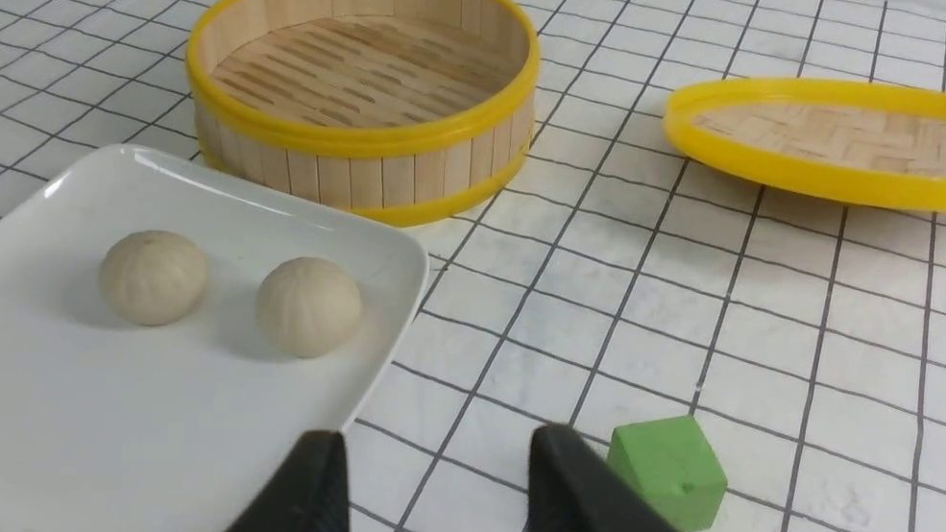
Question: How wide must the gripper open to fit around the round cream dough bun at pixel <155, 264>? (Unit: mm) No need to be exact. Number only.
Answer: 52

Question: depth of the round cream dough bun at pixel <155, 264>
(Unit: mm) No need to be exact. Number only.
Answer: 429

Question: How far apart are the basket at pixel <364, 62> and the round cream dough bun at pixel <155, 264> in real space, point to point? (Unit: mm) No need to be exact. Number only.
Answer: 247

